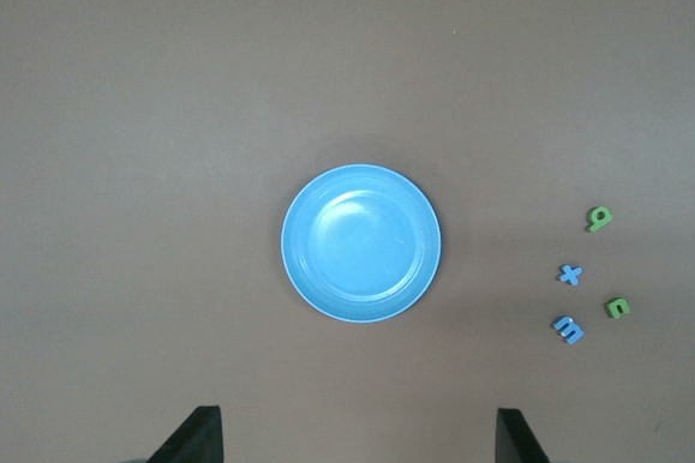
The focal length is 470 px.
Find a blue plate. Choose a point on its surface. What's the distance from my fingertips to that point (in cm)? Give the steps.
Where the fingertips would meet: at (358, 435), depth ≈ 16.4 cm
Blue plate: at (361, 229), depth ≈ 59.9 cm
Forward = object depth − fingertip depth = 59.9 − 16.4 = 43.5 cm
Right of the fingertips ≈ -2.3 cm
Down from the fingertips ≈ -10.0 cm
Total distance = √(forward² + right² + down²) = √(43.5² + (-2.3)² + (-10.0)²) = 44.7 cm
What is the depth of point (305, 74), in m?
0.577
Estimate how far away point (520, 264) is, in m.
0.613
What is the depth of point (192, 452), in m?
0.129
